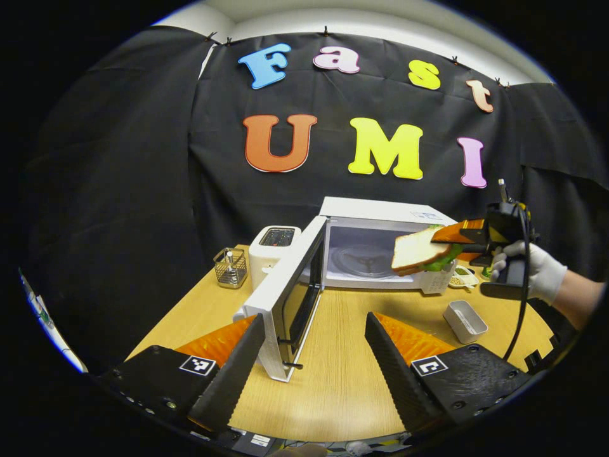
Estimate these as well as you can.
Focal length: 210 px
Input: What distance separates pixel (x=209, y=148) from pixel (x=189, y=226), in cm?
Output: 41.3
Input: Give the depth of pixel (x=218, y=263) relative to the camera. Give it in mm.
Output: 540
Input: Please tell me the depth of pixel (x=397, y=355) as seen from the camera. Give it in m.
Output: 0.079
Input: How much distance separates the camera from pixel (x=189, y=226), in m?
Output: 0.839
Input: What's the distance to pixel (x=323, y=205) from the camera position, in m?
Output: 0.608
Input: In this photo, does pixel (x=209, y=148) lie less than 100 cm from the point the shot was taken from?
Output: Yes.
